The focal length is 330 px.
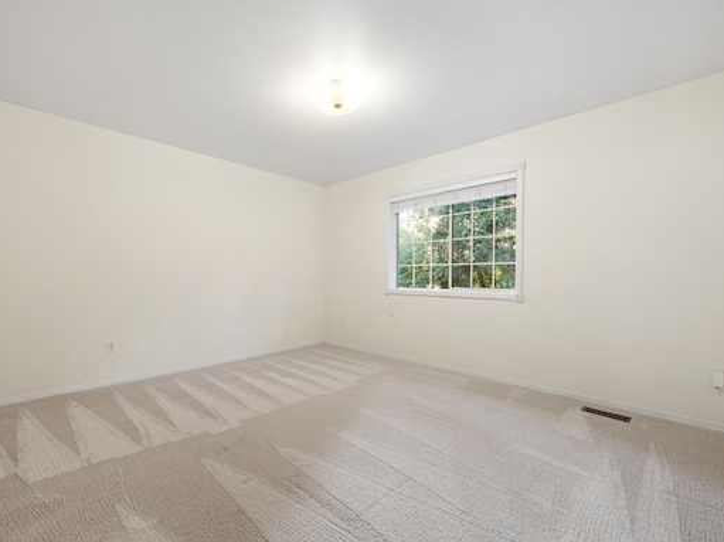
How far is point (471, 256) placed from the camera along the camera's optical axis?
386cm

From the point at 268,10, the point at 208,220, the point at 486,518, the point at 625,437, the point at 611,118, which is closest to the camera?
the point at 486,518

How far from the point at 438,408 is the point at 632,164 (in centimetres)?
245

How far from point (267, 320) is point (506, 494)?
135 inches

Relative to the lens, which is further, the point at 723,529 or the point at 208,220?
the point at 208,220

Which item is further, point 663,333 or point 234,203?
point 234,203

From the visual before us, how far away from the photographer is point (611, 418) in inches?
104

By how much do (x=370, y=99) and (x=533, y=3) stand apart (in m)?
1.20

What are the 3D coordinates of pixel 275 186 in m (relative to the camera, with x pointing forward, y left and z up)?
(4.57, 1.23, 1.17)

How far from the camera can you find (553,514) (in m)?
1.55

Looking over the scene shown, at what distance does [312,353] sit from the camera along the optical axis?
178 inches

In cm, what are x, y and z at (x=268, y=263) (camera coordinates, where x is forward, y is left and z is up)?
(445, 130, 9)

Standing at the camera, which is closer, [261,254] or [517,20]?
[517,20]

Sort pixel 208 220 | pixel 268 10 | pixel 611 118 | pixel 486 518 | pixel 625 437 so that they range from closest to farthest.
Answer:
pixel 486 518 < pixel 268 10 < pixel 625 437 < pixel 611 118 < pixel 208 220

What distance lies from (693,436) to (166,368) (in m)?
4.44

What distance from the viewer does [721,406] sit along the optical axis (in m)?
2.48

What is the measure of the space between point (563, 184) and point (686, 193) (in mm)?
788

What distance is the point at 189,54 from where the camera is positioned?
2062 mm

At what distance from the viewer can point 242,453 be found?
193cm

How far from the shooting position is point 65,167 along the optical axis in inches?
110

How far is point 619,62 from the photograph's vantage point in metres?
2.36

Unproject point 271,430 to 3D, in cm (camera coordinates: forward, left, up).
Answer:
(222, 64, -111)

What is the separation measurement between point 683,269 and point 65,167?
505 cm
